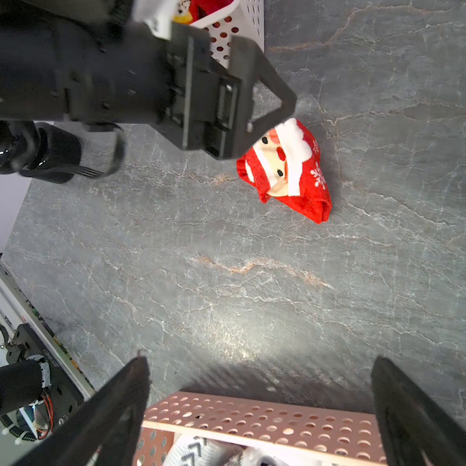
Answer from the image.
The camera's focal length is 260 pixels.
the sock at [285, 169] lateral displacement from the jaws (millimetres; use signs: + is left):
-27
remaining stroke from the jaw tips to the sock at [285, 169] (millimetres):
200
